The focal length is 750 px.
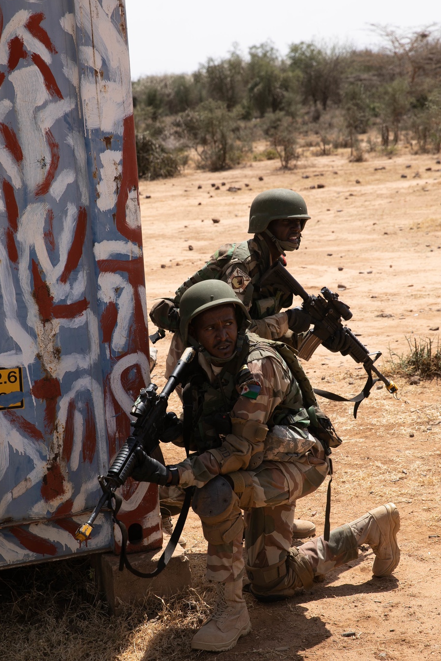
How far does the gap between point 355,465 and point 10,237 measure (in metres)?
2.66

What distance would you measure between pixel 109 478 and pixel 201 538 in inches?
60.7

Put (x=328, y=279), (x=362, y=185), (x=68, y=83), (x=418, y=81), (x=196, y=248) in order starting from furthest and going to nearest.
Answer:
1. (x=418, y=81)
2. (x=362, y=185)
3. (x=196, y=248)
4. (x=328, y=279)
5. (x=68, y=83)

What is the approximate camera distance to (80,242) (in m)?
3.07

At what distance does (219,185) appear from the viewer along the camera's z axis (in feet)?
55.9

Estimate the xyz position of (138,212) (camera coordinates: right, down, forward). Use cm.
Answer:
(-34, -49, 311)

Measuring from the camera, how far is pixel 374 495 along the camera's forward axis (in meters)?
4.28

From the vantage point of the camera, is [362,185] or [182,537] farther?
[362,185]

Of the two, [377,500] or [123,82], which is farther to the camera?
[377,500]

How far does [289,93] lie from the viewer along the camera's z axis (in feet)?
94.8

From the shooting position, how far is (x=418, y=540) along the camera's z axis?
374 centimetres

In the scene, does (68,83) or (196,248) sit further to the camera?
(196,248)

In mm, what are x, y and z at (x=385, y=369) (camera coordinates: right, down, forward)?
(1322, 317, 6056)

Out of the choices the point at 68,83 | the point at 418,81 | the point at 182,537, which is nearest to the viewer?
the point at 68,83

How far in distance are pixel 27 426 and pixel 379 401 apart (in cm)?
320

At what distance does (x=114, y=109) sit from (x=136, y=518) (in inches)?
68.1

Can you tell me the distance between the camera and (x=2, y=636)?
3.02 m

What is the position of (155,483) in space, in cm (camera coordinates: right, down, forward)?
(-27, 65, 321)

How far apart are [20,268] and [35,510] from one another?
3.30 feet

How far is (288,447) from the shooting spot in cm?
311

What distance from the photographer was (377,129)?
990 inches

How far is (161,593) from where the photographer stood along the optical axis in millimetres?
3272

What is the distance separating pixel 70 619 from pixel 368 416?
9.33 ft
